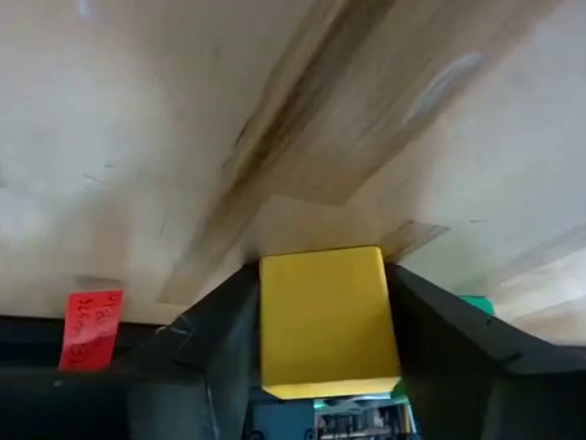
**Question:** I want to know how far the surface at column 352, row 166 is from the camera.
**Answer:** 3.0in

**Question:** Where in the image can you see the yellow block?
**Answer:** column 327, row 320

**Question:** Give the depth of the surface at column 120, row 108 relative to the camera.
**Answer:** 2.4in

**Question:** Find a red tag and give the pixel.
**Answer:** column 90, row 329

